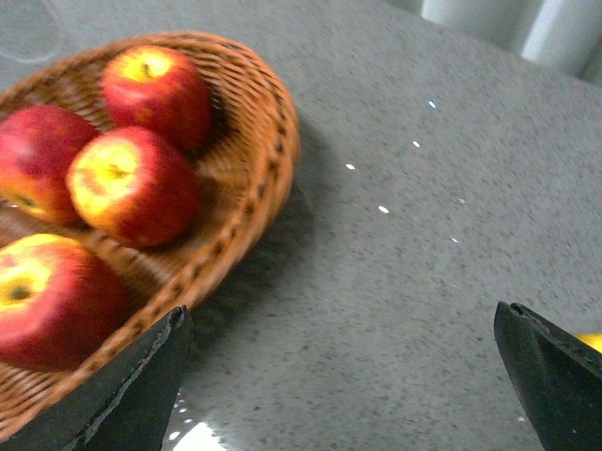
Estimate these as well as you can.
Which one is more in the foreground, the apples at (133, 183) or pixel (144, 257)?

The apples at (133, 183)

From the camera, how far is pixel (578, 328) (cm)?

20.7 centimeters

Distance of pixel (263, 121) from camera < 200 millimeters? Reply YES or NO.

NO

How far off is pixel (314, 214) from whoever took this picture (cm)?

27.0 centimeters

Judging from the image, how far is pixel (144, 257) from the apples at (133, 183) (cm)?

5.7 centimeters

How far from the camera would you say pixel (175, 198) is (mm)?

227 millimeters

